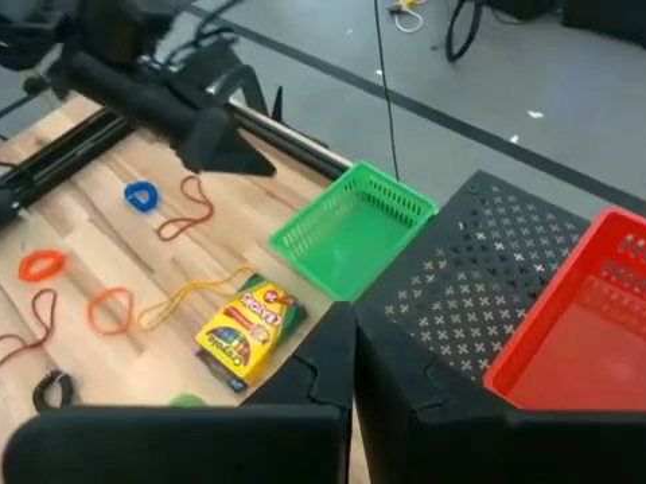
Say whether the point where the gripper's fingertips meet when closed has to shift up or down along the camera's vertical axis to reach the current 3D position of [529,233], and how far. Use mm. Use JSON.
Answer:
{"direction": "up", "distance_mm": 26}

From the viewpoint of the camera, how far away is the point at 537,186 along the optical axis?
1543 mm

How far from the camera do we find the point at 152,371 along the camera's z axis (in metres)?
0.46

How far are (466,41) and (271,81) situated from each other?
93.0 centimetres

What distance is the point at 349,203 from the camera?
533 millimetres

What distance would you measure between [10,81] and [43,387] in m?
2.73

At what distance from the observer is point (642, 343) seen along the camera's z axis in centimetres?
27.8

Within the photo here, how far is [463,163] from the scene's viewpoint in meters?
1.65

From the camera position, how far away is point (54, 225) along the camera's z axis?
1.969 ft

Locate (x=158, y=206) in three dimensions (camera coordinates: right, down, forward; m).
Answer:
(-0.227, -0.049, 0.595)

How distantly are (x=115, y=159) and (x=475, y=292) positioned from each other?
579 mm

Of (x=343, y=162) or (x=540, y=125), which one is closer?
(x=343, y=162)

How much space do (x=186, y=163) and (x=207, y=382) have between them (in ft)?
0.74

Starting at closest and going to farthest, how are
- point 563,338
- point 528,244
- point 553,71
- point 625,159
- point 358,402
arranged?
point 358,402
point 563,338
point 528,244
point 625,159
point 553,71

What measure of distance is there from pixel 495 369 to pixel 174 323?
1.215ft

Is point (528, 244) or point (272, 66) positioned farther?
point (272, 66)

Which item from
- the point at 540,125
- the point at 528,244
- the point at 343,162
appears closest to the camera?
the point at 528,244

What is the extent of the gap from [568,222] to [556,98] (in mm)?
1745

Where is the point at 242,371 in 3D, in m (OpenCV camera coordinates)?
(-0.078, 0.126, 0.419)

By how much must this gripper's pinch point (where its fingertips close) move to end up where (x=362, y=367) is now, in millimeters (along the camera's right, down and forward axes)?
(-1, 6, -21)

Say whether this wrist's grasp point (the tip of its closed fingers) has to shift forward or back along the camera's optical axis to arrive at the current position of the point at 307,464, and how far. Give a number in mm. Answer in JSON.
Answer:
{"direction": "back", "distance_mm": 74}

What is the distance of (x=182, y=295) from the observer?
50.9 cm

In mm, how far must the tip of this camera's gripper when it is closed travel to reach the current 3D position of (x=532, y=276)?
250

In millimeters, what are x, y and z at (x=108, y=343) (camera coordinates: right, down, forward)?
(-243, 115, 484)

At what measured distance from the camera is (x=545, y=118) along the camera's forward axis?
5.675 feet

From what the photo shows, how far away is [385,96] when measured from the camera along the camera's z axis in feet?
6.39

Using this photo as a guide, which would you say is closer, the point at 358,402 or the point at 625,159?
the point at 358,402
